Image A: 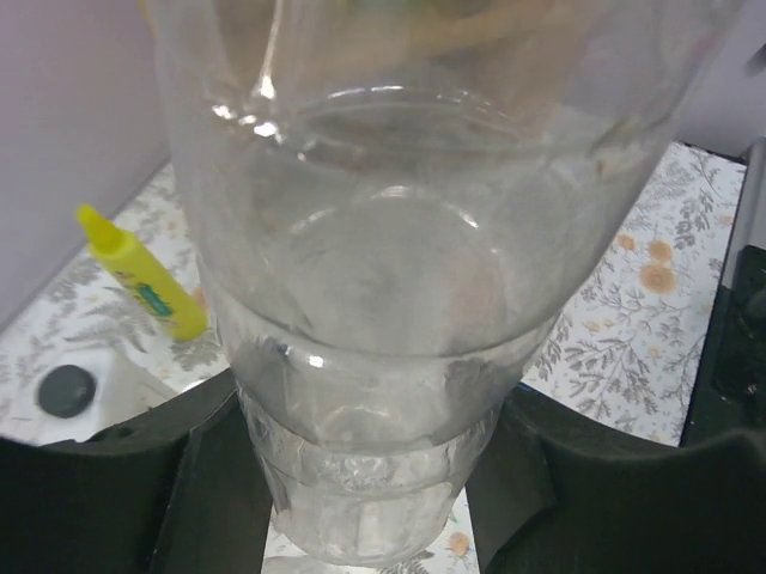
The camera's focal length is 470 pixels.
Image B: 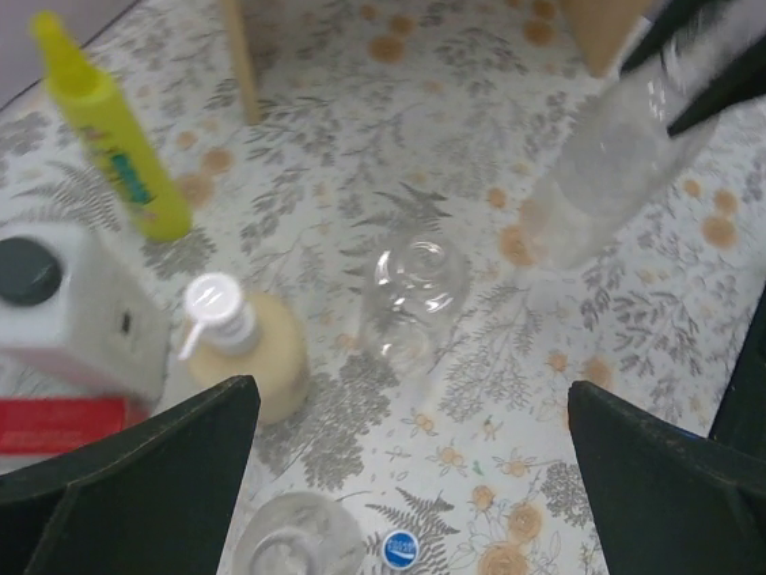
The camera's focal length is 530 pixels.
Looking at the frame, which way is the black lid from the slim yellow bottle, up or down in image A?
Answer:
down
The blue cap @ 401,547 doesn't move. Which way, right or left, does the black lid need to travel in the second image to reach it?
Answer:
right
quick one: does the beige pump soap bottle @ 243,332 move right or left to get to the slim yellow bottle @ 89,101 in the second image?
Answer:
left
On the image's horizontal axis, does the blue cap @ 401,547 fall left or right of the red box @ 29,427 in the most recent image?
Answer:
right
